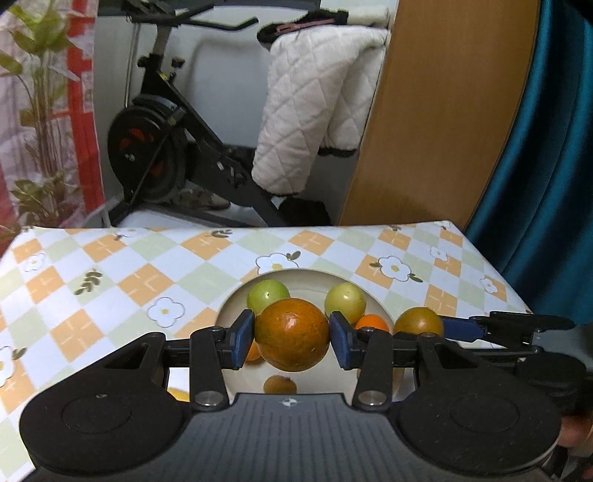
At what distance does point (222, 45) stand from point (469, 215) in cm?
116.4

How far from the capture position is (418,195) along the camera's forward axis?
0.582m

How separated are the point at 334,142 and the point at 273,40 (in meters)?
0.419

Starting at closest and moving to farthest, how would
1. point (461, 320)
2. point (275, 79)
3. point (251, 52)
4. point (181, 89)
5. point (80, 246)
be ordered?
point (461, 320)
point (80, 246)
point (275, 79)
point (251, 52)
point (181, 89)

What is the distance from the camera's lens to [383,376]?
0.070m

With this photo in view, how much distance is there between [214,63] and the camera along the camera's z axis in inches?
39.45

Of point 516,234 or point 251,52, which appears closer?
point 516,234

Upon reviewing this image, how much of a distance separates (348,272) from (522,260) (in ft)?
1.486

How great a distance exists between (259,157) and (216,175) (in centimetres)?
35.7

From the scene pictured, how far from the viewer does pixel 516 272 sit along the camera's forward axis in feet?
1.578

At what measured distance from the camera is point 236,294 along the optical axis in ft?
0.942

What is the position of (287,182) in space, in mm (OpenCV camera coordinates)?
(-10, -191, 752)

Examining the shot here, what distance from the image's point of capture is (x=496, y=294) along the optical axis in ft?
1.281

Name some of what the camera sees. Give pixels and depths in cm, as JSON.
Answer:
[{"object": "quilted white cover", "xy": [311, 104], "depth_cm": 61.5}, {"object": "exercise bike", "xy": [166, 141], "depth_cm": 95.9}, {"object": "brown-orange fruit", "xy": [292, 335], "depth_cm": 13.3}, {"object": "cream plate", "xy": [307, 276], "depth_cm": 33.1}, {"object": "wooden panel", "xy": [437, 111], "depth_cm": 45.6}]

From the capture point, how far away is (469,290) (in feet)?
1.279

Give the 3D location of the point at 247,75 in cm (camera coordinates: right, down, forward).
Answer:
(-18.5, -75.9, 101.1)

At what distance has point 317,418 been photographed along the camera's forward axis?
5.4 cm

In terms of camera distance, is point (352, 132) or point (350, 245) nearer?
point (350, 245)
